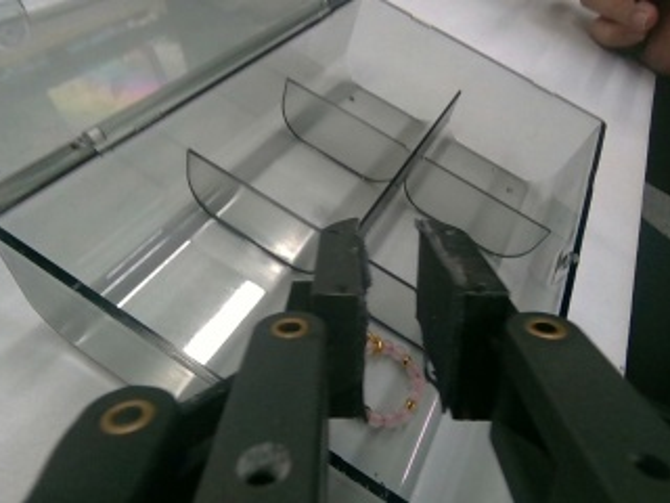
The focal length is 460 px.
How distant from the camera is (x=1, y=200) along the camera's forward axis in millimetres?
100

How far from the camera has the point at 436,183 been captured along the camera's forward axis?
208 mm

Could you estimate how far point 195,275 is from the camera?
0.493 feet

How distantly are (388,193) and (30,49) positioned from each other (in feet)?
0.544

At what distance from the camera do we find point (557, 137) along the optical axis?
20.1 cm

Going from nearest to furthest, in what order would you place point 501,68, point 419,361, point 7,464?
point 7,464, point 419,361, point 501,68

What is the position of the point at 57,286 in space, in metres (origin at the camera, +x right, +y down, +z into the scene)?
(-0.057, 0.007, 0.095)

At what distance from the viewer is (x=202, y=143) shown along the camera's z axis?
0.509ft

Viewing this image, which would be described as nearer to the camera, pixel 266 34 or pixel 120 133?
pixel 120 133

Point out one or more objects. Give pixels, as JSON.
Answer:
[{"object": "bracelet", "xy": [392, 382]}]

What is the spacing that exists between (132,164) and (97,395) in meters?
0.063

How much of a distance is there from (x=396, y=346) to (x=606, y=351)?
9.0 cm

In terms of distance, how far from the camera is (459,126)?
228 mm

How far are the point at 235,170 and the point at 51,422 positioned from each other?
10.5cm

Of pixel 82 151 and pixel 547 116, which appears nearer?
pixel 82 151

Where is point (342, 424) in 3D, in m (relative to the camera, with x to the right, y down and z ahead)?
(0.002, 0.050, 0.131)

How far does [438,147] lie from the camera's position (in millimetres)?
226

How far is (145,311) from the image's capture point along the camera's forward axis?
13.9 centimetres
